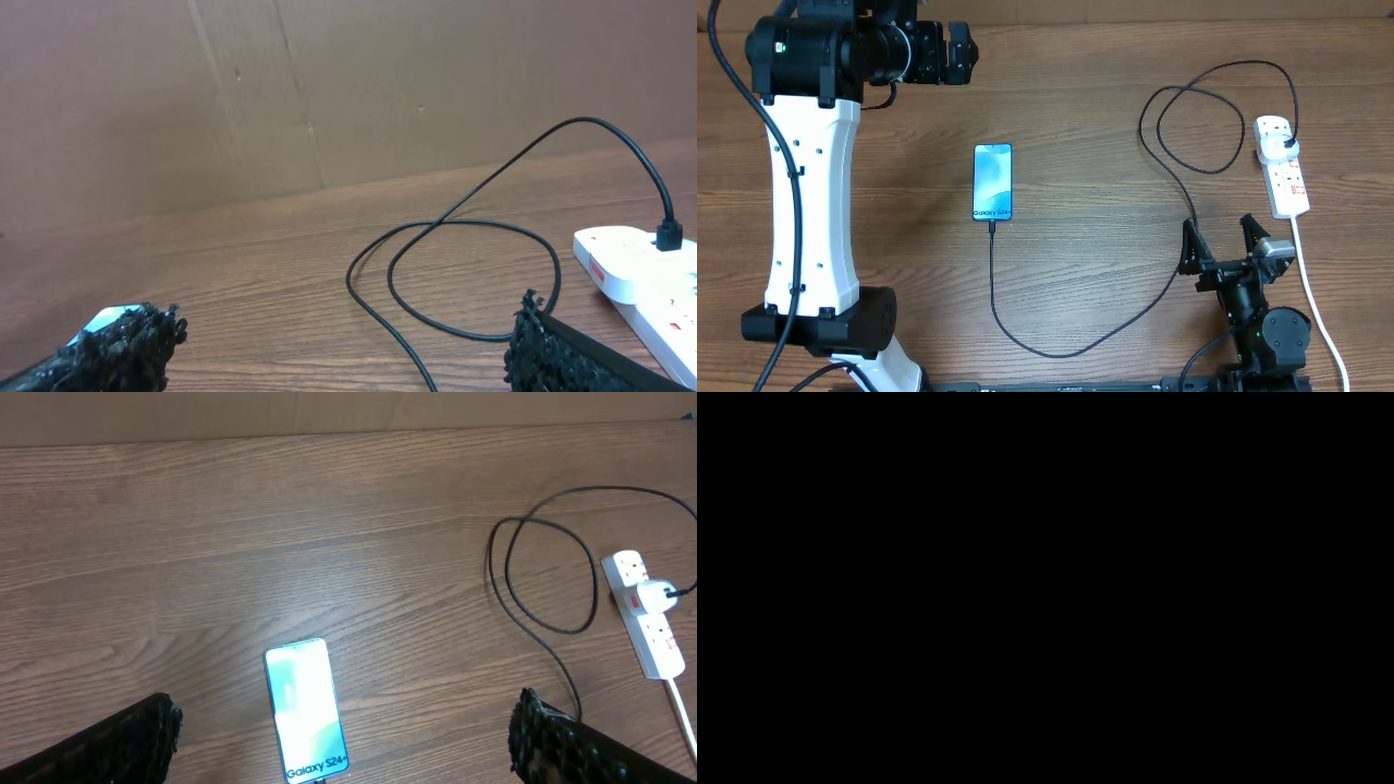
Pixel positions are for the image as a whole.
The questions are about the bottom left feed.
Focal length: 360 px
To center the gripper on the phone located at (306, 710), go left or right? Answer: left
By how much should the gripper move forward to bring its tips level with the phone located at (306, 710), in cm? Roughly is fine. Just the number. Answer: 24
